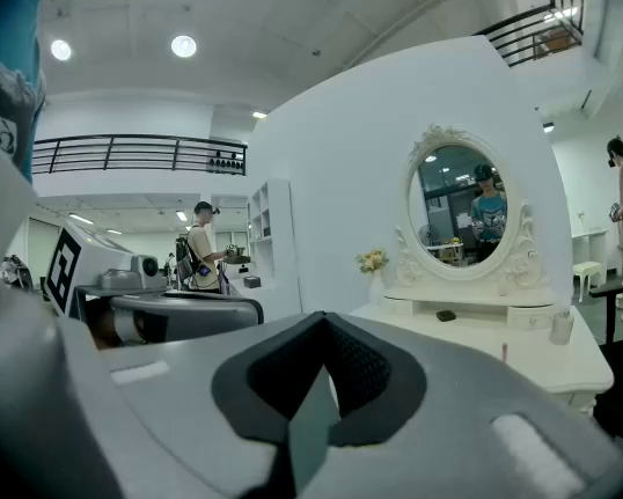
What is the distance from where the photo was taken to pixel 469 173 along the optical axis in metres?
0.540

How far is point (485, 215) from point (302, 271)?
153.8 cm

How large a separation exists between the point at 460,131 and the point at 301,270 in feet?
5.409

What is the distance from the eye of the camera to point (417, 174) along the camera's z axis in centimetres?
73.5

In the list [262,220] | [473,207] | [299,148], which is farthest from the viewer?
[262,220]

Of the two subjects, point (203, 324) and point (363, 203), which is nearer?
point (203, 324)

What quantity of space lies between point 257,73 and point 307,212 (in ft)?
12.393

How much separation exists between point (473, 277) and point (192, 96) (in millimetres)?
5631

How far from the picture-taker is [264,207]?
1878mm

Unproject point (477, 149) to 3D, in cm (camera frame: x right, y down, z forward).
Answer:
(68.1, -39.2, 46.6)

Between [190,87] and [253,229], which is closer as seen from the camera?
[253,229]

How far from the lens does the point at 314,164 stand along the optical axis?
56.90 inches

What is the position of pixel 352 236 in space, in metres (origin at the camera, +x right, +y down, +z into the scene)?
(0.280, -0.085, 1.168)

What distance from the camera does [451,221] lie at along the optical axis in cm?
65.3

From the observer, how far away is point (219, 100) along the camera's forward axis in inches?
124.12

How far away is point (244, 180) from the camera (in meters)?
3.387

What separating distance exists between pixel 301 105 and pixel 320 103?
402 millimetres

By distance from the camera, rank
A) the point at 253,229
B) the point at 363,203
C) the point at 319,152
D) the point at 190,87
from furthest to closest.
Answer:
the point at 190,87
the point at 253,229
the point at 319,152
the point at 363,203

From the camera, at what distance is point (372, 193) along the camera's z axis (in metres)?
0.987

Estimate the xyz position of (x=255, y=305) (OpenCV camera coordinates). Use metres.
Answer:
(-0.037, 0.037, 0.113)

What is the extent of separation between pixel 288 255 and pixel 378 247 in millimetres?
1052

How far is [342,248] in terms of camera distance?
1267 mm

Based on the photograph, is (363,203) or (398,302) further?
(363,203)
